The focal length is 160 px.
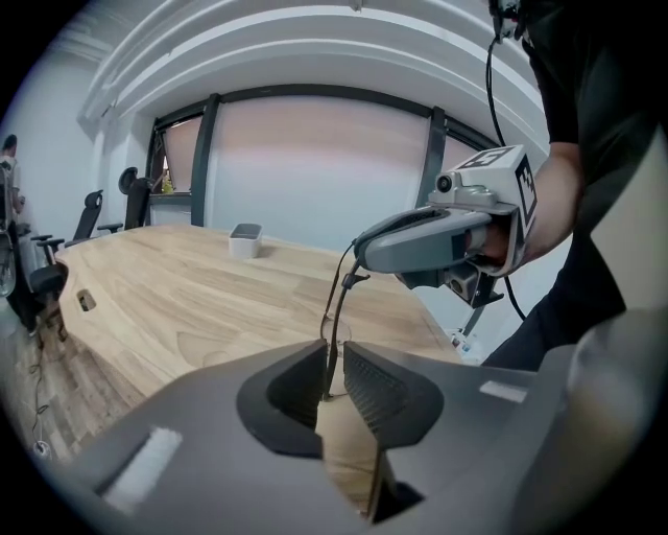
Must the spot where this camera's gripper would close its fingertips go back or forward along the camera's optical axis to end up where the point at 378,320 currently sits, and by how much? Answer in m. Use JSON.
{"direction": "forward", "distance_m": 0.181}

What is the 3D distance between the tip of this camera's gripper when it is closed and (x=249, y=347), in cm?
14.8

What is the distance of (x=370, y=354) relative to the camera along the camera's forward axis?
8.3cm

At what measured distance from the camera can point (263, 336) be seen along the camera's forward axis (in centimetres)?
20.3

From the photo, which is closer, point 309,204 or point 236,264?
point 236,264

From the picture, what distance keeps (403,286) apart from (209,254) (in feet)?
2.051

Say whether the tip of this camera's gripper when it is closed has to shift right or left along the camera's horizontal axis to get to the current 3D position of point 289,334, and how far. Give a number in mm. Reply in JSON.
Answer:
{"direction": "left", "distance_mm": 72}

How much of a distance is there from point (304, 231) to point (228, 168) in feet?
2.729

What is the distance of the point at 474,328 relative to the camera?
107.1 centimetres

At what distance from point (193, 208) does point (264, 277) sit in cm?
129.2

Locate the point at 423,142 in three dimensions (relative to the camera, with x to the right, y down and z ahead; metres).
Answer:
(0.636, -0.867, 0.854)

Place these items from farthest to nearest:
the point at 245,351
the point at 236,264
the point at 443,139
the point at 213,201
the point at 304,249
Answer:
1. the point at 213,201
2. the point at 443,139
3. the point at 304,249
4. the point at 236,264
5. the point at 245,351

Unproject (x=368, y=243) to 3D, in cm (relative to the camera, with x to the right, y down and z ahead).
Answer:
(2.6, -1.5, 11.1)

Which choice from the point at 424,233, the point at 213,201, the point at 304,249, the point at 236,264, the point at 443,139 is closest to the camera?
the point at 424,233

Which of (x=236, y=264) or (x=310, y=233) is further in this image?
(x=310, y=233)

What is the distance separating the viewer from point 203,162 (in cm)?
92.8

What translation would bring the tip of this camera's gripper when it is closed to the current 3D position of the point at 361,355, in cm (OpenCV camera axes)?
(0.9, 0.0, -2.6)

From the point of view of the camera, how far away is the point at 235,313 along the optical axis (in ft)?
0.753

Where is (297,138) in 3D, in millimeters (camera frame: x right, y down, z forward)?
(-247, -893, 918)

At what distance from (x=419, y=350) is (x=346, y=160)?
1.123 meters

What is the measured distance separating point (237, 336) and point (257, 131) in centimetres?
139.5

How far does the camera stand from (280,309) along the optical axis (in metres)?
0.267

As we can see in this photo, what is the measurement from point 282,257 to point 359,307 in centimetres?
32.5

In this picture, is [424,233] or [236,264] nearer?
[424,233]

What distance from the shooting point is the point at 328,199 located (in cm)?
104.3

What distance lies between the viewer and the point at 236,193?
1071 mm

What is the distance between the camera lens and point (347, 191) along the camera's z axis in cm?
101.7
